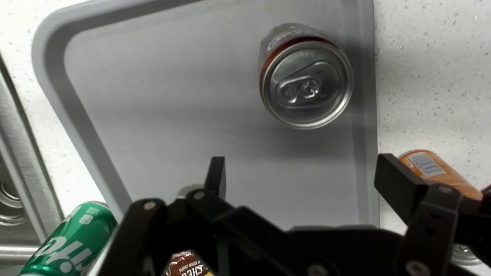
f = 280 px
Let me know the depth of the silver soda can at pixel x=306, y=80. 16.6cm
